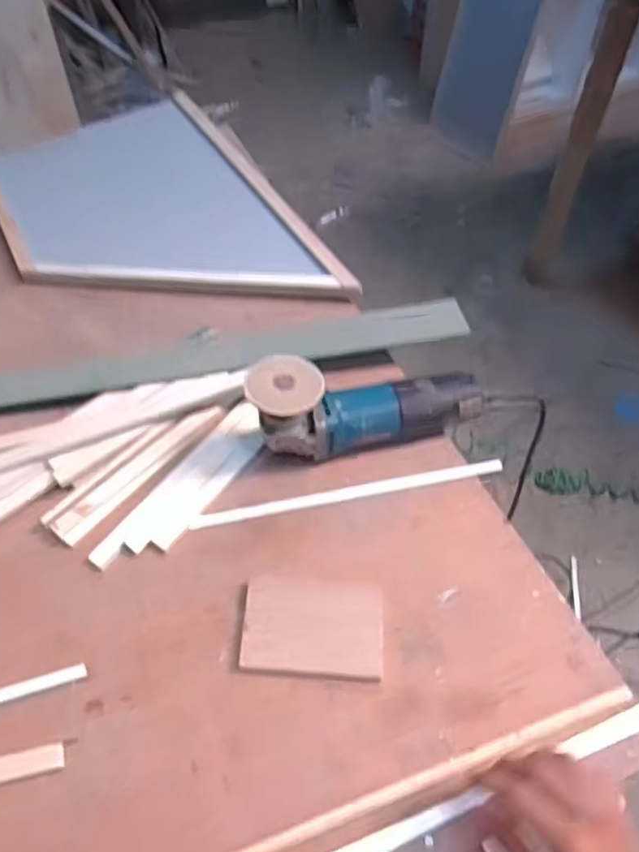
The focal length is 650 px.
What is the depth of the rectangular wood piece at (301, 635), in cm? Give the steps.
Endpoints: (241, 623), (383, 633)
Physical span ≈ 13.3 cm
Span in the image = √((383 - 241)² + (633 - 623)²) = 142 px
Distance from the camera = focal length × physical span / span in the image = 650 × 13.3 / 142 = 60.9 cm
